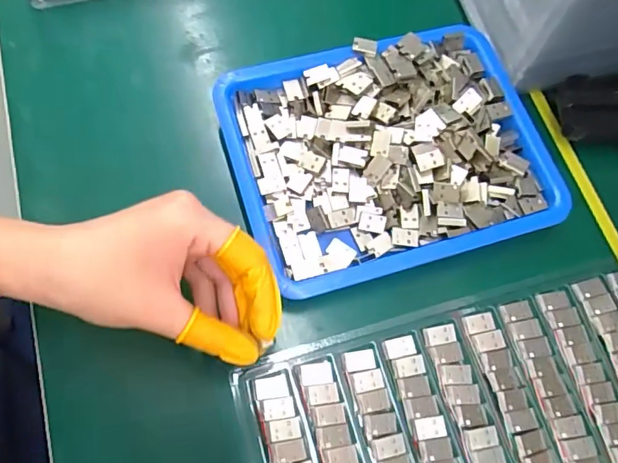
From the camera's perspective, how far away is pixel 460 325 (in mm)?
323

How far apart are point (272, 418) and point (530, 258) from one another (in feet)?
0.679

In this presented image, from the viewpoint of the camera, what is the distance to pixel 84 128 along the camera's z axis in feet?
1.188

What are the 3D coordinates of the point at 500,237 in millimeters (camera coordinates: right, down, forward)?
(125, 4, 325)

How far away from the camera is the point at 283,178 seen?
34.0cm

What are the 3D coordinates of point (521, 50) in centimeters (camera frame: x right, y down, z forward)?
(15.6, -13.2, 36.3)

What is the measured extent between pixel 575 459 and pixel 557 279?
4.43 inches

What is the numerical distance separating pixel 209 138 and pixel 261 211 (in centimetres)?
8.1

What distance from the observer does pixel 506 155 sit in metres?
0.350

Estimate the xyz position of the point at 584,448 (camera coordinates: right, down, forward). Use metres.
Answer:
(0.167, 0.131, 0.301)

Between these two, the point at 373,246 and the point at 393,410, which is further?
the point at 373,246

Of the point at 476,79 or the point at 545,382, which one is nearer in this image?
the point at 545,382

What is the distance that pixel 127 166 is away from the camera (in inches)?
14.08

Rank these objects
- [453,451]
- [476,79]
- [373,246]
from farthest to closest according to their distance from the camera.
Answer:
[476,79]
[373,246]
[453,451]

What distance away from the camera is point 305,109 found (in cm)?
36.1

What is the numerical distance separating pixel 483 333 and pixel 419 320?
0.134 ft

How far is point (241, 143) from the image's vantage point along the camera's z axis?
1.142ft

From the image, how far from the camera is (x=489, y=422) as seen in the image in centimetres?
30.2

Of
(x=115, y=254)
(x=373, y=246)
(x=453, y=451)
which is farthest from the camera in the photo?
(x=373, y=246)

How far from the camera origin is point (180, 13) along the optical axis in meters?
0.406

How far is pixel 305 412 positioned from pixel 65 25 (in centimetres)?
34.3

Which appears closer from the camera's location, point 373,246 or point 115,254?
point 115,254

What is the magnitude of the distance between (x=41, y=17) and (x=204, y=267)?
274 millimetres
